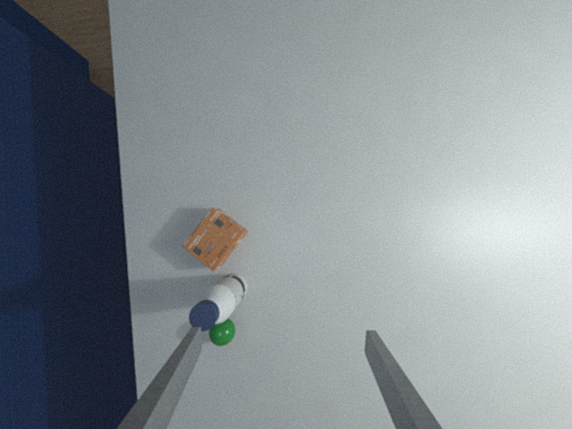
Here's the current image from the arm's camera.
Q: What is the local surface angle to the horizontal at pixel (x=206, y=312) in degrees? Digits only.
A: 0
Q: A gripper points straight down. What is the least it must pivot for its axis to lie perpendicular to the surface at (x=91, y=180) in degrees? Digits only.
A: 90
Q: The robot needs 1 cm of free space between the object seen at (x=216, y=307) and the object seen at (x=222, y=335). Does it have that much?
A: yes
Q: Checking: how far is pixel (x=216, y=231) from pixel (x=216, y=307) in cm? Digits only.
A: 12
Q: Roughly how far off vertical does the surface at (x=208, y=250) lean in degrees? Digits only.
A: 90
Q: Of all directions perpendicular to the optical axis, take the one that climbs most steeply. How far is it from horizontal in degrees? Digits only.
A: 4
